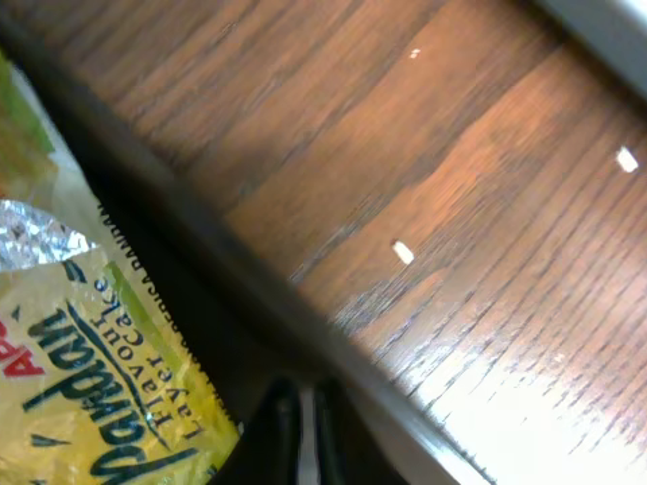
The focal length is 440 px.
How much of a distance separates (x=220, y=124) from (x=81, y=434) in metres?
0.073

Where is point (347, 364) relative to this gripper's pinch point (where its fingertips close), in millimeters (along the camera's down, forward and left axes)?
(-3, 15, -11)

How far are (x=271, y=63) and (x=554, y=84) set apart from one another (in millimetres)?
75

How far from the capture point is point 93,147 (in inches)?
4.11

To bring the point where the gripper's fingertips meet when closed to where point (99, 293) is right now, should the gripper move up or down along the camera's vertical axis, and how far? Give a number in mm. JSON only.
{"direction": "up", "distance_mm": 25}

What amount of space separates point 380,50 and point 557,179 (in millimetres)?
58

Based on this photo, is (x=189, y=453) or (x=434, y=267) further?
(x=434, y=267)

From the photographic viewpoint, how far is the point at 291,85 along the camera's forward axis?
111mm

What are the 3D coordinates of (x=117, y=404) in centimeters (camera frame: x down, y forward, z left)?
(2.7, 7.2, 3.4)

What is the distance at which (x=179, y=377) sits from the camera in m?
0.075

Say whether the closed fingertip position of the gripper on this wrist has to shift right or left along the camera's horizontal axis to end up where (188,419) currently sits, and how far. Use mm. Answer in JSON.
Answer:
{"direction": "left", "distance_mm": 19}

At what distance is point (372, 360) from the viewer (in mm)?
110

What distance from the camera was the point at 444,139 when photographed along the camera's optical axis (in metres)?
0.114

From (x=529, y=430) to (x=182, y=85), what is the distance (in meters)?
0.125

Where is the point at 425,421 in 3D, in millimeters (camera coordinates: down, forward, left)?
(45, 111, -26)

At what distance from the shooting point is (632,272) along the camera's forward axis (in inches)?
4.69

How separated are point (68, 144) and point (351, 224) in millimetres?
72

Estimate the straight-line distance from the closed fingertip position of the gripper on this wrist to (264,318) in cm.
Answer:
2.2

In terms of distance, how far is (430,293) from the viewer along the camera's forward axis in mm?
113

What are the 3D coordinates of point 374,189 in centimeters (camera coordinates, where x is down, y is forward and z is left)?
(-1.4, 11.2, -1.3)

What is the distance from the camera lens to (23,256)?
0.226 ft

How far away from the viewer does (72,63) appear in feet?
0.343

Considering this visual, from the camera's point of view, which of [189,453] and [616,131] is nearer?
[189,453]

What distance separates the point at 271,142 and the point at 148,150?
30mm

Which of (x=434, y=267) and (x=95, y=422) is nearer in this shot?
(x=95, y=422)
